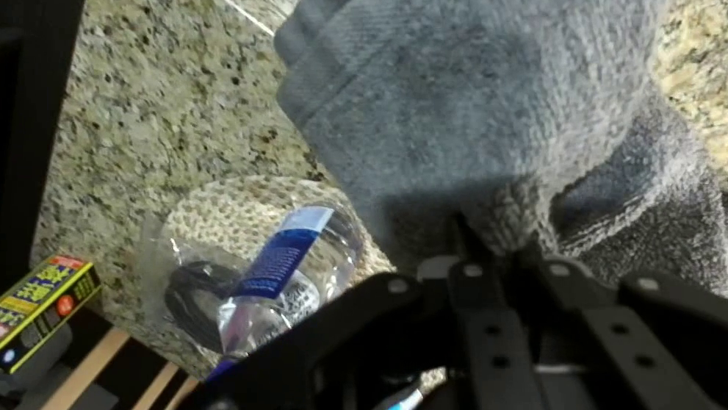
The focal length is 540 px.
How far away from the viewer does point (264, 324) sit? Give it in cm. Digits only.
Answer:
37
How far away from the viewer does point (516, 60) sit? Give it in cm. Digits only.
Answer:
14
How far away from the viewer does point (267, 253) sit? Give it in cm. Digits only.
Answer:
41
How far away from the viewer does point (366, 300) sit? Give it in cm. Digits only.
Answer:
11
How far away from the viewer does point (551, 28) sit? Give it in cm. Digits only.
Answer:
14
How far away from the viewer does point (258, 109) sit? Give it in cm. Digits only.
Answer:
43
